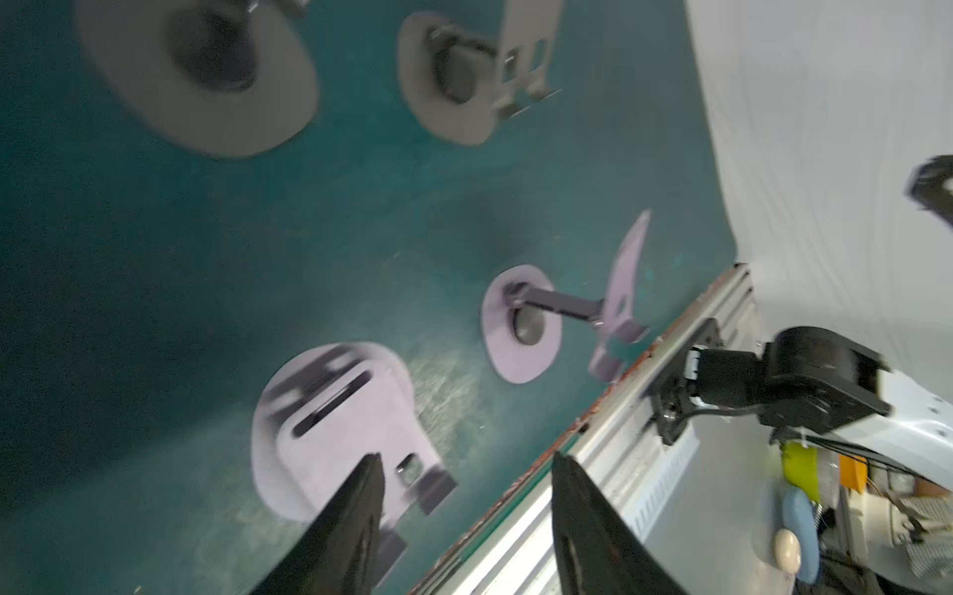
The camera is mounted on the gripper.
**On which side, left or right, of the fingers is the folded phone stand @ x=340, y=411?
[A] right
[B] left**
[B]

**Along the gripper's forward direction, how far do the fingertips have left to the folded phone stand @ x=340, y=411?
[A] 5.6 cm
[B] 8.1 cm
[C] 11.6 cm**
[A]

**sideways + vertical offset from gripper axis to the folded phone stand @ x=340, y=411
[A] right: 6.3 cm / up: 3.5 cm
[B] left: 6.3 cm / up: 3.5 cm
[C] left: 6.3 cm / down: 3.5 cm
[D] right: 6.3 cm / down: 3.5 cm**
[C]

